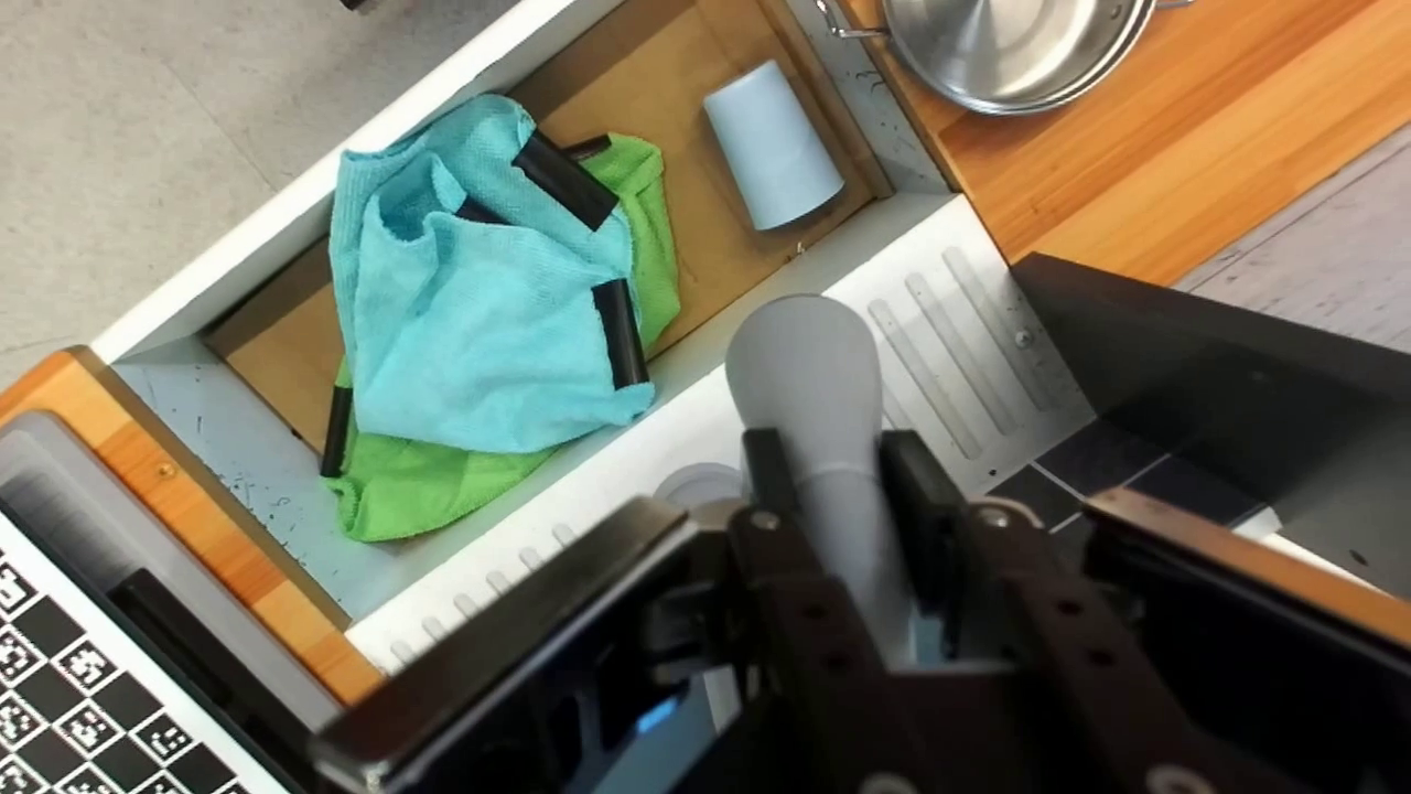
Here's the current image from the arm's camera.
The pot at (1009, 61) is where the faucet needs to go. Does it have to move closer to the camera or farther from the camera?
farther
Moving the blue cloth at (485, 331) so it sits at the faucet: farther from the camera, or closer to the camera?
closer
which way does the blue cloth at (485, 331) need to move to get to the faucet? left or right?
right
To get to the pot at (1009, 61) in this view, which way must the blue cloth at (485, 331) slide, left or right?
right
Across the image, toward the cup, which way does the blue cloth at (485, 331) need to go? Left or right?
right
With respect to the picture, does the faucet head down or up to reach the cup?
up
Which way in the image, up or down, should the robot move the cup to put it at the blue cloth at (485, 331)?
down
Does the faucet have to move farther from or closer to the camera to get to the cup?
farther
